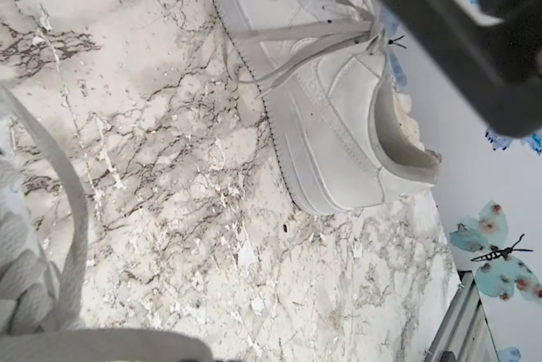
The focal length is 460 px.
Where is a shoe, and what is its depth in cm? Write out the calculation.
Location: (355, 160)
Edge pixels: (253, 74), (383, 23)
Size in pixels = √((383 - 253)² + (74 - 23)²) = 140 px
Physical size ≈ 11.3 cm
Depth = focal length × physical size / size in pixels = 460 × 11.3 / 140 = 37.1 cm
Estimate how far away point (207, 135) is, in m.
0.354
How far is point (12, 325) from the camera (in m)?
0.125
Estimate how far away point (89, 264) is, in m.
0.253
